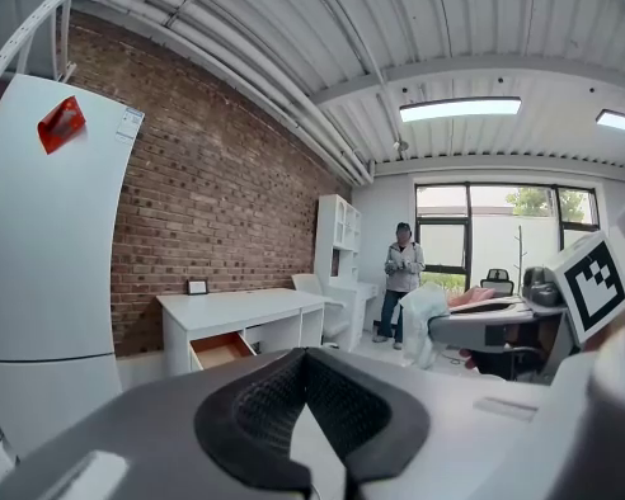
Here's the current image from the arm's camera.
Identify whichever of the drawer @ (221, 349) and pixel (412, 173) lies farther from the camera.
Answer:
pixel (412, 173)
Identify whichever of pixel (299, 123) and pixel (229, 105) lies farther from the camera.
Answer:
pixel (299, 123)
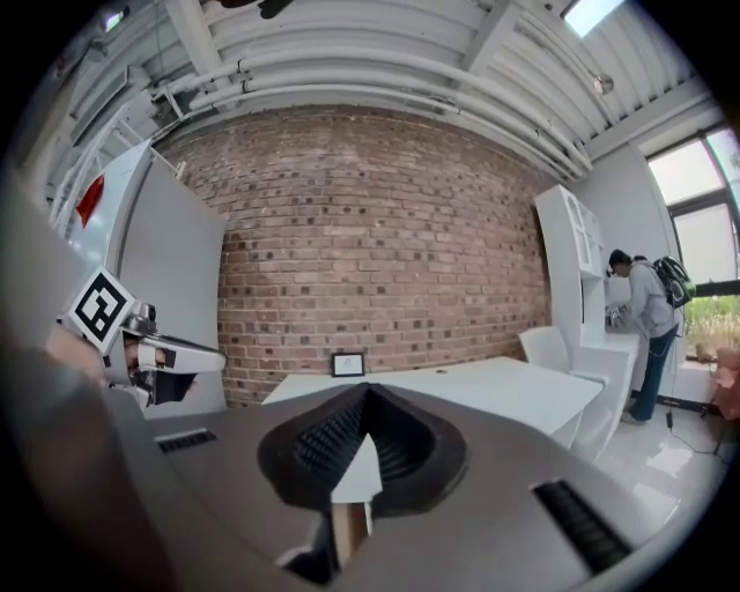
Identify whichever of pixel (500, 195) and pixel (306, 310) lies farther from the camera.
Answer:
pixel (500, 195)
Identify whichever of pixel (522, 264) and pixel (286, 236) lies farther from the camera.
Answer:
pixel (522, 264)
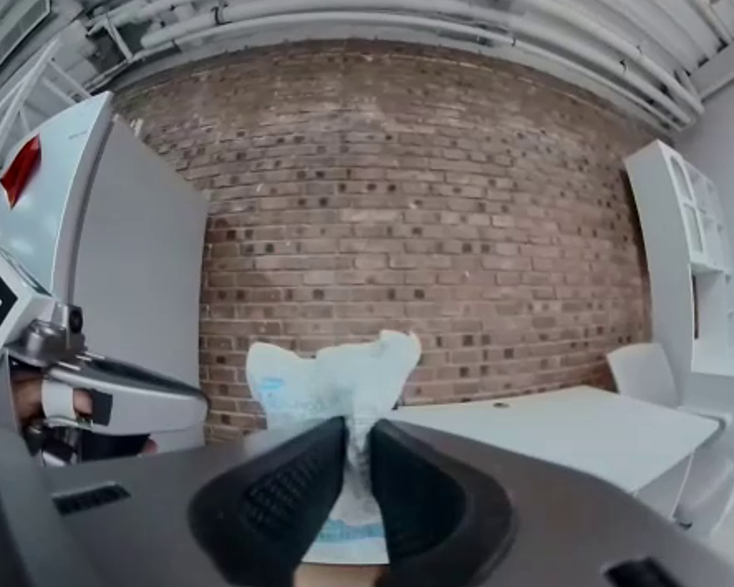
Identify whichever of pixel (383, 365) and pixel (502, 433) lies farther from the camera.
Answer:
pixel (502, 433)
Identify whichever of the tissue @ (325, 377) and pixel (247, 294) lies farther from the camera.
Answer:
pixel (247, 294)
